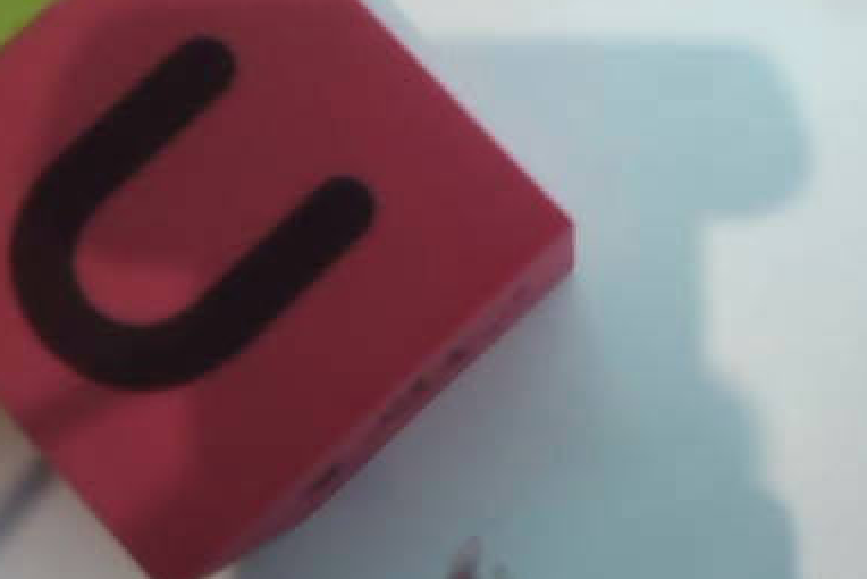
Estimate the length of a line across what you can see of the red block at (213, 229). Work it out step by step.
Real size ≈ 4.7 cm
Edge pixels: (8, 408), (412, 57)
Size in the image = √((412 − 8)² + (408 − 57)²) = 535 px
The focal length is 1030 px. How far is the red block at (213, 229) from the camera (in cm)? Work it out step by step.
Distance = focal length × real size / size in the image = 1030 × 4.7 / 535 = 9.0 cm
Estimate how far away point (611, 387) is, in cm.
14.1
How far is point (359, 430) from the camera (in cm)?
9.7
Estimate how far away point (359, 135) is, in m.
0.10
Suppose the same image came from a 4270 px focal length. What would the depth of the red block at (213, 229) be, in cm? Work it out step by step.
Distance = focal length × real size / size in the image = 4270 × 4.7 / 535 = 37.5 cm
